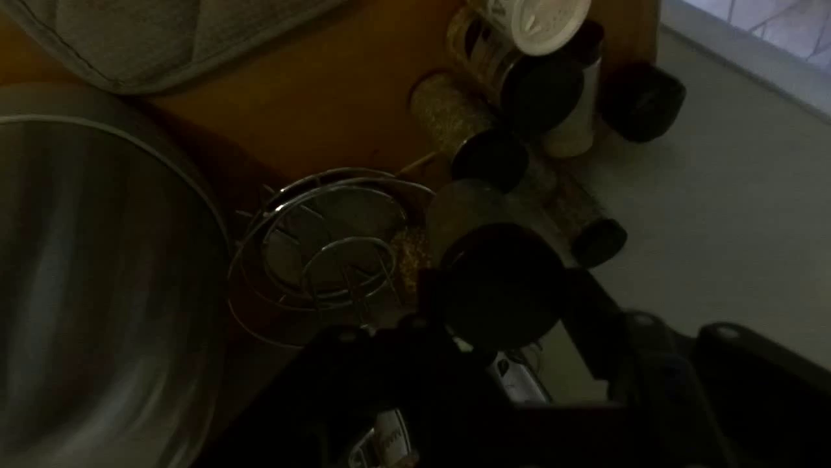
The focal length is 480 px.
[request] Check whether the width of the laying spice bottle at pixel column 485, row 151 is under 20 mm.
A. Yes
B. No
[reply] B
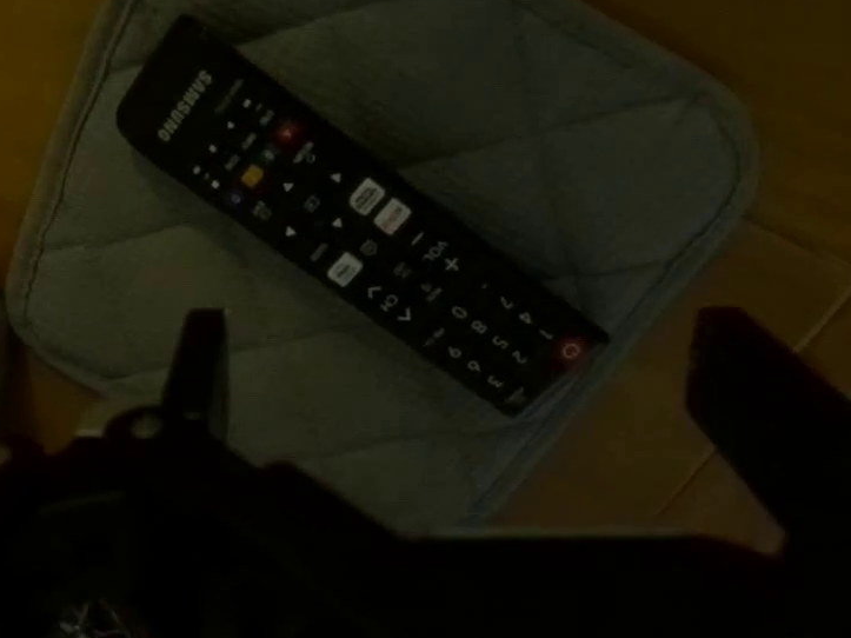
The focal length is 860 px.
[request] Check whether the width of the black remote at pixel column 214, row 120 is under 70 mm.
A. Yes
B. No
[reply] A
